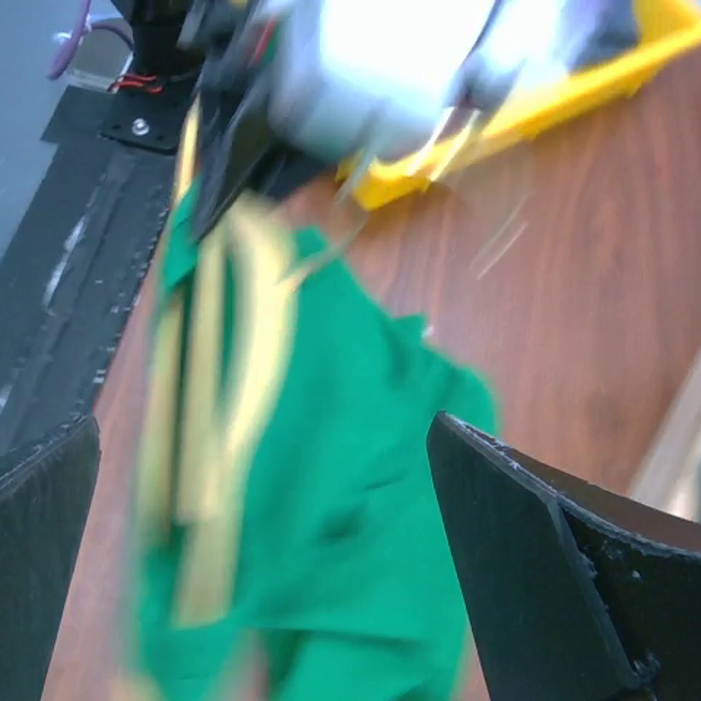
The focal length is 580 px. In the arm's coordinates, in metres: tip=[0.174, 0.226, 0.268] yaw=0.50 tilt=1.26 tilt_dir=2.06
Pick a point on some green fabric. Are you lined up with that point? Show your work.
Green fabric: at (348, 592)
Going straight down, the gripper lands at: (247, 526)
Gap right in the image ~ 0.065 m
Gap up in the image ~ -0.040 m
Image right, in the arm's axes = (cos(yaw), sin(yaw)) = (cos(0.50), sin(0.50)) = (0.878, 0.479)
Image up, in the arm's axes = (-sin(yaw), cos(yaw)) = (-0.479, 0.878)
Move = gap right * image right + gap up * image up = 0.065 * (0.878, 0.479) + (-0.040) * (-0.479, 0.878) = (0.076, -0.004) m
New position = tip + move = (0.174, 0.226) + (0.076, -0.004) = (0.250, 0.222) m
Length of the move = sqrt(0.076**2 + (-0.004)**2) = 0.076 m
Lined up (within 0.02 m)? 0.076 >= 0.02, so no
